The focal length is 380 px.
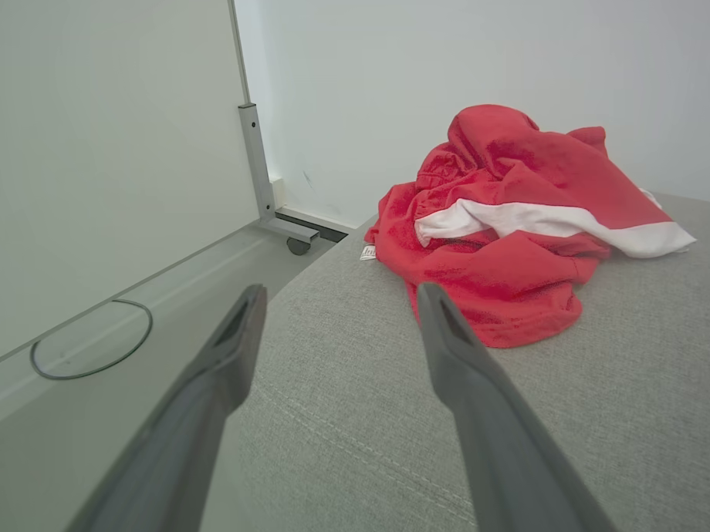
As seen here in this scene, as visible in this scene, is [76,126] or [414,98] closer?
[76,126]

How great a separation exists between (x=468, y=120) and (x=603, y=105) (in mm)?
396

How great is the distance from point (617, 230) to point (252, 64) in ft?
3.038

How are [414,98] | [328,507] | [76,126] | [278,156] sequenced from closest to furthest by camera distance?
1. [328,507]
2. [76,126]
3. [414,98]
4. [278,156]

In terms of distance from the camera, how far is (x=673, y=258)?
333mm

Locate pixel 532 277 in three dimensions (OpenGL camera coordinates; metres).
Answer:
(0.133, -0.009, -0.289)

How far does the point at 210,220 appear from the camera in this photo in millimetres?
921

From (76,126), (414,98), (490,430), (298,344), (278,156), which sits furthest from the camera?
(278,156)

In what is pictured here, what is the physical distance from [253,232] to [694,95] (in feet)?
3.265

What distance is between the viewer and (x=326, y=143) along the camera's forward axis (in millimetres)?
976

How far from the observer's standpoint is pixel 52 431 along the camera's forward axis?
0.563 m

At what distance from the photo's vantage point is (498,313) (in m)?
0.274

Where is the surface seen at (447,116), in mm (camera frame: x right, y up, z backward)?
(185, 300, -775)

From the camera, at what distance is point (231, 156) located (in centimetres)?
93.0

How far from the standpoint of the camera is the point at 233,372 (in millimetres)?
79

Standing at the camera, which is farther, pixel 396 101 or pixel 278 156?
pixel 278 156

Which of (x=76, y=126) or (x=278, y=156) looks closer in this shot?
(x=76, y=126)

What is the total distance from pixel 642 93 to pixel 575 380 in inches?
22.57

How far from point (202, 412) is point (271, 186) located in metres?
1.037

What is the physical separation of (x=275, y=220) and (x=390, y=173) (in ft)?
1.180

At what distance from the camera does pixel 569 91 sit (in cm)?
64.7

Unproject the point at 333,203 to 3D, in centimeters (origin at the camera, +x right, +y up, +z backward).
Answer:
(-6.3, 17.5, -105.1)

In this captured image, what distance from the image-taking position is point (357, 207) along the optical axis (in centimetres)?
101.0
